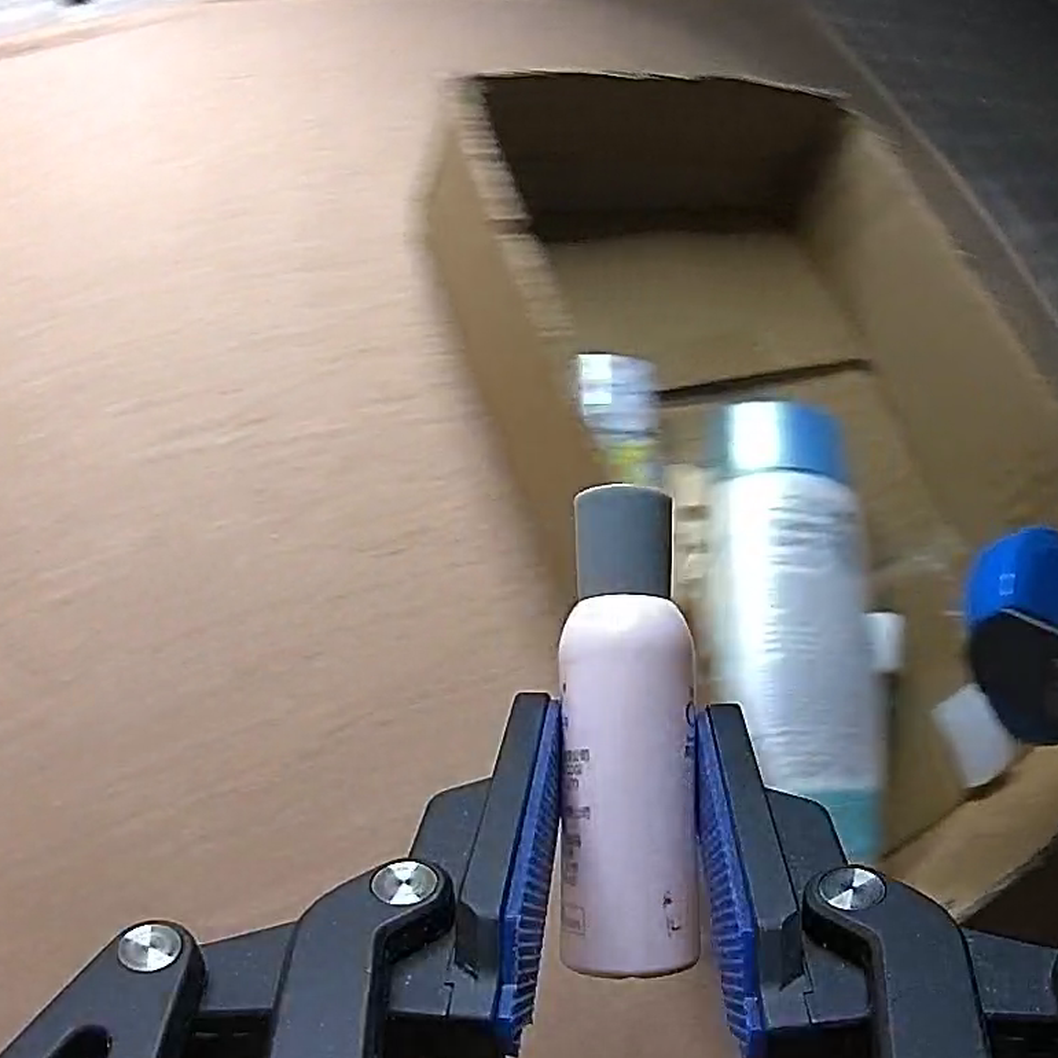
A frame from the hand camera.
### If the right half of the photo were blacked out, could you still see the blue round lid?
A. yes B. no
B. no

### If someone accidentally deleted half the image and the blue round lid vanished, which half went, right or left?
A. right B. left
A. right

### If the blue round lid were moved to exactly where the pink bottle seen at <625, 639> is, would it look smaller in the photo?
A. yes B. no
B. no

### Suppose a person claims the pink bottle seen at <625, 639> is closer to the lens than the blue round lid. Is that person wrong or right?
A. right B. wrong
A. right

